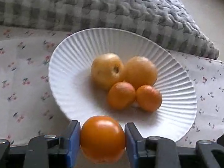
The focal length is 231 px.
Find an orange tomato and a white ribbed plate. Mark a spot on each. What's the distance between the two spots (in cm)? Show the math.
Orange tomato: pixel (103, 138), depth ≈ 13.7 cm
White ribbed plate: pixel (75, 60), depth ≈ 32.5 cm
Difference across the image ≈ 6.9 cm
Depth difference = 32.5 - 13.7 = 18.8 cm
Distance = √(difference across the image² + depth difference²) = √(6.9² + 18.8²) = 20.0 cm
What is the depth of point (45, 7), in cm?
37.7
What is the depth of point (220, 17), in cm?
172.0
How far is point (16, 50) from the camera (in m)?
0.34
